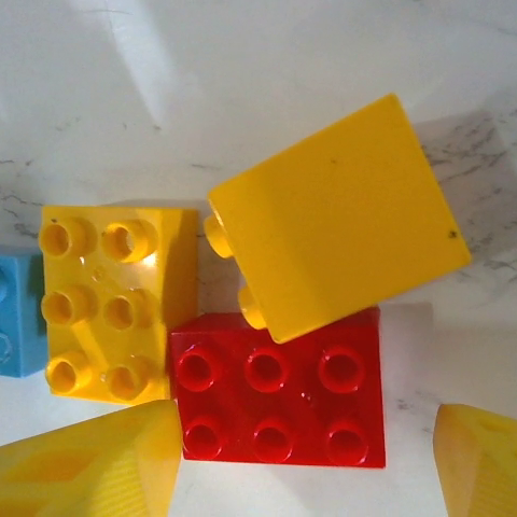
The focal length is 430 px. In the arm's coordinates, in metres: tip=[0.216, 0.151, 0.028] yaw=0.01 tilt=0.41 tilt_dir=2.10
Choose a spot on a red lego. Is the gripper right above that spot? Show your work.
Red lego: pixel (297, 403)
Going straight down, the gripper lands at: (308, 425)
Error right in the picture ≈ -0.002 m
Error up in the picture ≈ 0.005 m
Picture right, in the arm's axes = (cos(yaw), sin(yaw)) = (cos(0.01), sin(0.01)) = (1.000, 0.010)
Picture up, in the arm's axes = (-sin(yaw), cos(yaw)) = (-0.010, 1.000)
Move = error right × picture right + error up × picture up = -0.002 × (1.000, 0.010) + 0.005 × (-0.010, 1.000) = (-0.002, 0.005) m
New position = tip + move = (0.216, 0.151) + (-0.002, 0.005) = (0.214, 0.156) m
Length of the move = √((-0.002)² + 0.005²) = 0.005 m
Lined up (within 0.02 m)? 0.005 < 0.02, so yes
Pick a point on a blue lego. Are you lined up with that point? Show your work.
Blue lego: pixel (2, 323)
Going straight down, the gripper lands at: (308, 425)
Error right in the picture ≈ -0.077 m
Error up in the picture ≈ 0.019 m
Picture right, in the arm's axes = (cos(yaw), sin(yaw)) = (cos(0.01), sin(0.01)) = (1.000, 0.010)
Picture up, in the arm's axes = (-sin(yaw), cos(yaw)) = (-0.010, 1.000)
Move = error right × picture right + error up × picture up = -0.077 × (1.000, 0.010) + 0.019 × (-0.010, 1.000) = (-0.077, 0.018) m
New position = tip + move = (0.216, 0.151) + (-0.077, 0.018) = (0.139, 0.169) m
Length of the move = √((-0.077)² + 0.018²) = 0.079 m
Lined up (within 0.02 m)? 0.079 ≥ 0.02, so no
